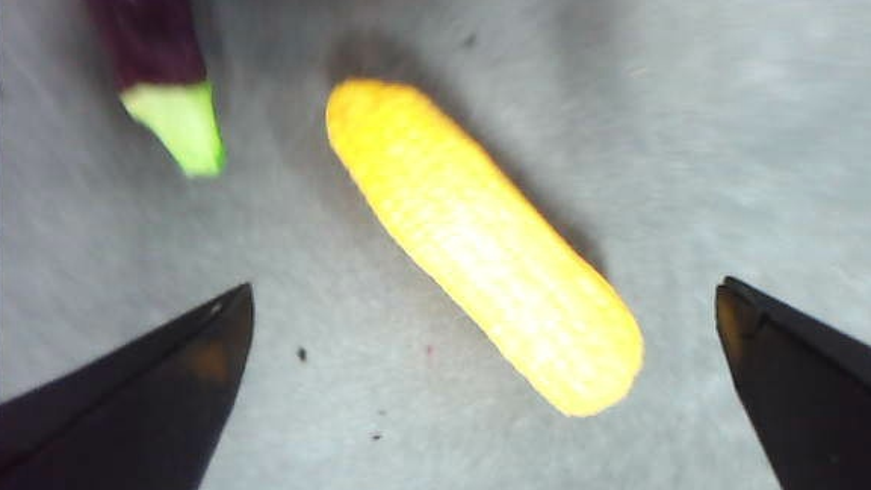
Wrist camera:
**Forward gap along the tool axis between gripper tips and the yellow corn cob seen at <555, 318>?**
6cm

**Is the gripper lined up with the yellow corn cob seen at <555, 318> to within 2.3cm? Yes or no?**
no

